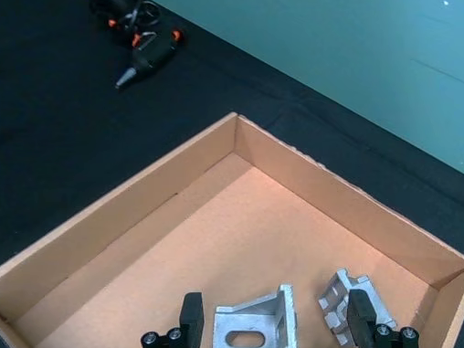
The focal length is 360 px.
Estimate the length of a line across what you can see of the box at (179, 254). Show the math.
Physical size ≈ 25.9 cm
Opposite edges: (16, 255), (460, 254)
Size in the image = √((460 − 16)² + (255 − 254)²) = 444 px
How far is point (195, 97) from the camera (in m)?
0.358
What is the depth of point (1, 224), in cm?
24.1
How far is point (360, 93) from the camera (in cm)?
67.2
